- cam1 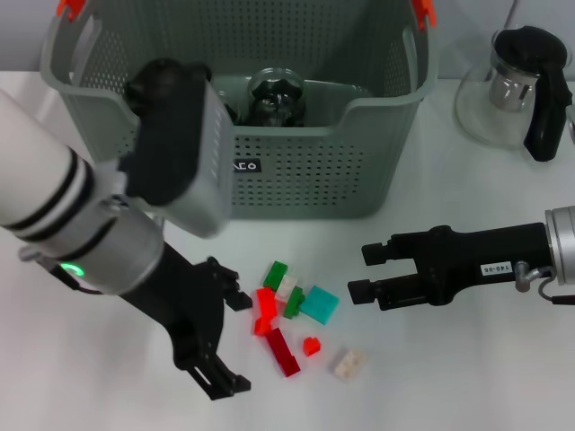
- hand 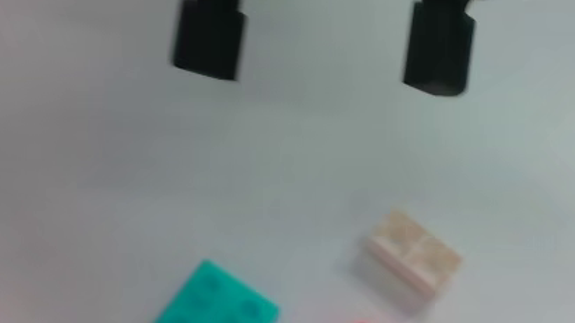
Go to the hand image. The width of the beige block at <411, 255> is 19 mm.
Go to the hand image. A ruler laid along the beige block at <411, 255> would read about 30 mm.
